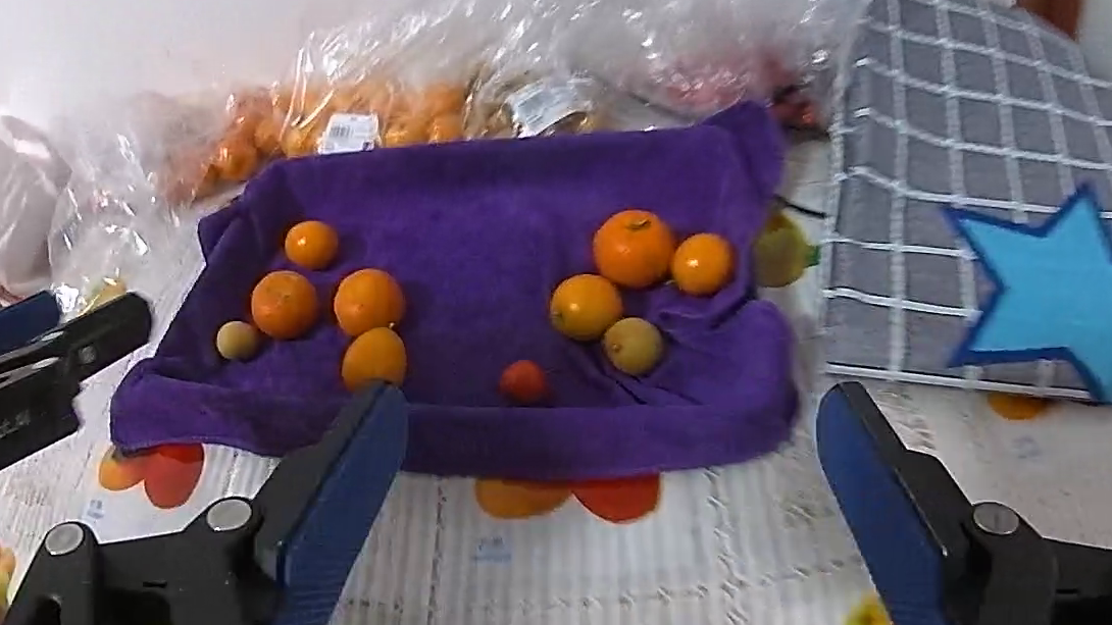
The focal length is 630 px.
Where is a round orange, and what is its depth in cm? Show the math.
Pixel: (630, 243)
Edge pixels: (593, 248), (673, 248)
Span in pixels = 673 - 593 = 80 px
True span ≈ 4.2 cm
Distance = focal length * true span / span in pixels = 630 * 4.2 / 80 = 33.1 cm
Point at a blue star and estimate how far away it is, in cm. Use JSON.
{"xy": [1067, 299], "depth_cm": 26.7}
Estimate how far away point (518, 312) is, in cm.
33.5
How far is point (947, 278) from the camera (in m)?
0.29
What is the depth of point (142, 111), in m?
0.41
